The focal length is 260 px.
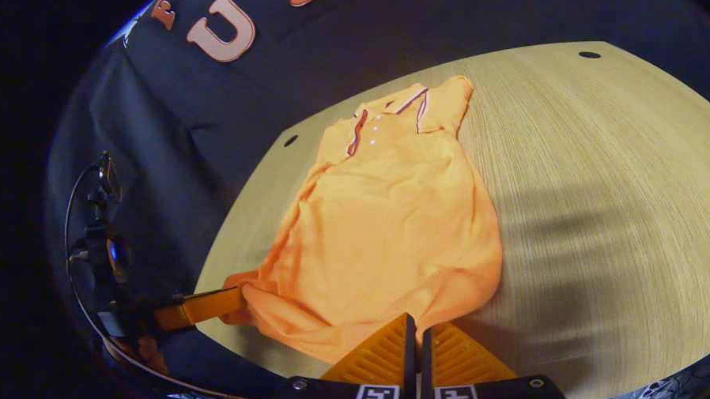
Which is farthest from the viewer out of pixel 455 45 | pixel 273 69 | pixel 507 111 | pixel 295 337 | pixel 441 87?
pixel 273 69

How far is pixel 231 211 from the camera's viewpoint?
61.7 centimetres

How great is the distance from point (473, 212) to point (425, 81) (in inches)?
17.92

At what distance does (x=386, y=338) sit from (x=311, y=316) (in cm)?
13.1

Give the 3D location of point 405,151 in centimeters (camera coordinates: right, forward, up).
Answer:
(6.6, 33.3, 7.5)

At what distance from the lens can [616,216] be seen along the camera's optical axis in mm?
121

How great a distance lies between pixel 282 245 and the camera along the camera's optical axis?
329 millimetres

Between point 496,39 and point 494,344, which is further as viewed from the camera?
point 496,39

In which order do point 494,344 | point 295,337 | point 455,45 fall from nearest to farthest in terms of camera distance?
point 494,344 → point 295,337 → point 455,45

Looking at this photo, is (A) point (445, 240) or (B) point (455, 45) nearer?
(A) point (445, 240)

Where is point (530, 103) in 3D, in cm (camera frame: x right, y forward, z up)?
(23.9, 27.3, 16.5)

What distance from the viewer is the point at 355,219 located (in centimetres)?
28.8

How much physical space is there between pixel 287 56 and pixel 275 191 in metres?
0.46

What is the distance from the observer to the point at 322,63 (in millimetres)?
628

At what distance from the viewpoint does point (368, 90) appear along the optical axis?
0.69m

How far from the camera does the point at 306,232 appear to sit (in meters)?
0.32

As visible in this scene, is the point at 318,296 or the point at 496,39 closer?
the point at 318,296

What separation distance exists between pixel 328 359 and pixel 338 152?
35.5 cm

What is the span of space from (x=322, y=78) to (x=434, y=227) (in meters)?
0.66

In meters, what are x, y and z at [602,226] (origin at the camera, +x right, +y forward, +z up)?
(0.190, 0.127, -0.022)

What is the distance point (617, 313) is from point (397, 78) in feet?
2.41

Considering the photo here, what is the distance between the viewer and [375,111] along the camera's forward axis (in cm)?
49.1

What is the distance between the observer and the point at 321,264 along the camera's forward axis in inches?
10.60
